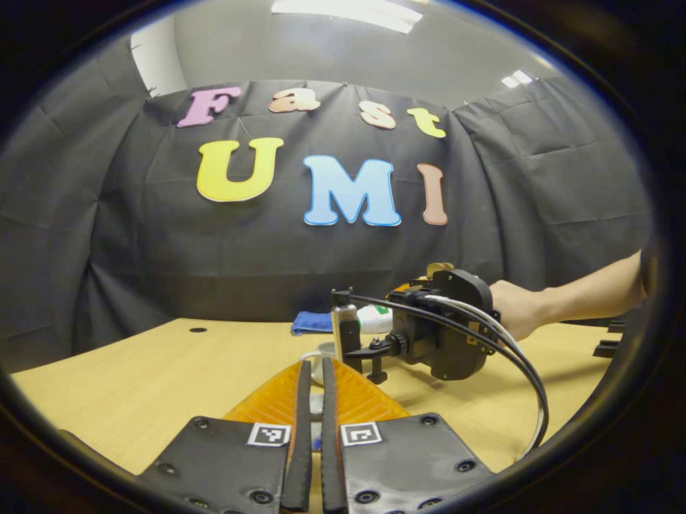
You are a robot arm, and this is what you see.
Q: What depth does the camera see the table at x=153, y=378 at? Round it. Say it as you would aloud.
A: twenty-five centimetres
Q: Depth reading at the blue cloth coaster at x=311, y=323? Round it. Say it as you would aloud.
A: sixty-nine centimetres
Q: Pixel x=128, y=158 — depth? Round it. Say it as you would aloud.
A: sixty-one centimetres
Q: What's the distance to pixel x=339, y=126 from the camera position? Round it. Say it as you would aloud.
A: eighty-eight centimetres
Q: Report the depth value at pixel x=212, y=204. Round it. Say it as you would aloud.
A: seventy-three centimetres
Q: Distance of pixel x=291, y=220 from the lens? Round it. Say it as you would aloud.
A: seventy-nine centimetres
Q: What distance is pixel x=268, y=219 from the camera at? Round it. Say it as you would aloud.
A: seventy-seven centimetres
